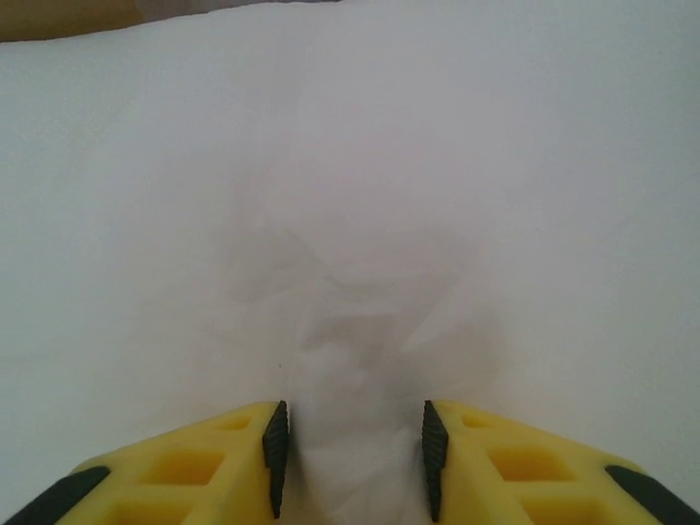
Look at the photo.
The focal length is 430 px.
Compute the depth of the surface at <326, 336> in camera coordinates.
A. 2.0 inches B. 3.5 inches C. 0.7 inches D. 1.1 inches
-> B
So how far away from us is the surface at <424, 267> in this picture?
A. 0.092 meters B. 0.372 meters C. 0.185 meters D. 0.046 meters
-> A
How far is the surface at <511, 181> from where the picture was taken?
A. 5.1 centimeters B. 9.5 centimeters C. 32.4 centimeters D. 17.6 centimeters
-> B
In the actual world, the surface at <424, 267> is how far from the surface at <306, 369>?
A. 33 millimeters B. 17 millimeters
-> A
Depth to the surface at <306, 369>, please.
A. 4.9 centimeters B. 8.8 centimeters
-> B
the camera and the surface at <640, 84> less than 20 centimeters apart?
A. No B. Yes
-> B
